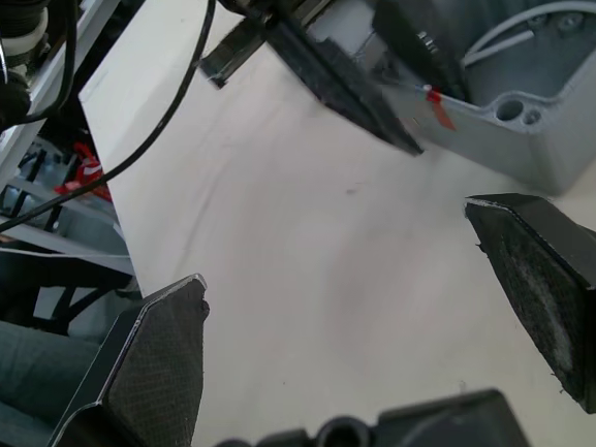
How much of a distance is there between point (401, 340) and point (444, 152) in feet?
0.273

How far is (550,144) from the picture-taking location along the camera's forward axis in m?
0.116

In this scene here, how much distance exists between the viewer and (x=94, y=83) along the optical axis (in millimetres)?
449

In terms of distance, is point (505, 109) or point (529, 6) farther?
point (529, 6)

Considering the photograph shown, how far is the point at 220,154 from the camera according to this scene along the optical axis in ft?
0.859

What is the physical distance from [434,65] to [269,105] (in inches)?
5.63

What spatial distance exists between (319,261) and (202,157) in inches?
5.13

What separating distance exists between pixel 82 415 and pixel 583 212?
0.503 ft

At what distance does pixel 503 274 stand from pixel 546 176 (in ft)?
0.199

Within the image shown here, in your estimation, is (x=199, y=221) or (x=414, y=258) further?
(x=199, y=221)

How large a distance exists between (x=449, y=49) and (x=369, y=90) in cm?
3.0

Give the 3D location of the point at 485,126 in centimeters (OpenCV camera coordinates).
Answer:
(5.9, -3.0, 12.5)

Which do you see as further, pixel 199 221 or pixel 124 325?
pixel 199 221

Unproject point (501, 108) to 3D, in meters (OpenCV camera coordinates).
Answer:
(0.060, -0.034, 0.118)

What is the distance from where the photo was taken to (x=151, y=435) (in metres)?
0.068

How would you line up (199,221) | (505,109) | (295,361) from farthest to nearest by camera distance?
1. (199,221)
2. (295,361)
3. (505,109)

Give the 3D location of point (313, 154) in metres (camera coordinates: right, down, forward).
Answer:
(0.009, -0.037, 0.218)

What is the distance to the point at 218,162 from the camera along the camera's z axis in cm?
25.9

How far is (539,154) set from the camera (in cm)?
12.0

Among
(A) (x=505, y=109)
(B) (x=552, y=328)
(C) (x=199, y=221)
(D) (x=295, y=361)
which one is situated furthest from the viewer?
(C) (x=199, y=221)

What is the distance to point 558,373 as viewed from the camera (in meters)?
0.073

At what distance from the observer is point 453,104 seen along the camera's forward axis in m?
0.128

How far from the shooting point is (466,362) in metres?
0.133
